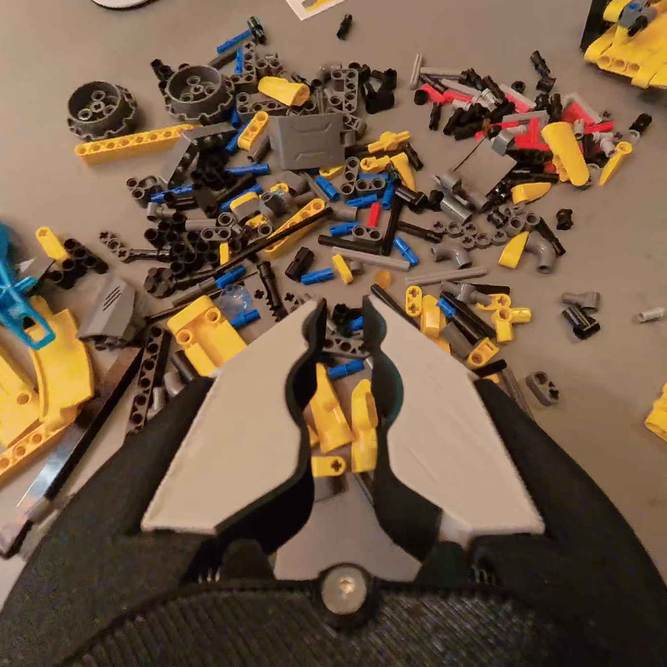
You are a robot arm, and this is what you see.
Tell me by how much point [470, 384] is farther from the camera than point [196, 516]. Answer in cm. Leave out the unit.
Answer: 2.7
Depth to point [485, 23], please. Answer in cm. Leave out the unit.
Answer: 23.8
For my depth test, please say which of point [230, 513] and point [238, 62] is the farther object.
Answer: point [238, 62]
Depth to point [149, 52], please. Answer in cm. Leave out the unit.
Answer: 25.4
how far away is point [230, 513] from point [238, 62]
Answer in cm. Leave out the unit.
Answer: 26.0
depth of point [541, 149]
Answer in cm. Leave out the unit.
Answer: 20.2
How long would a straight line from point [149, 52] to point [485, 23] be (cm)? Leave out the unit.
Answer: 20.7
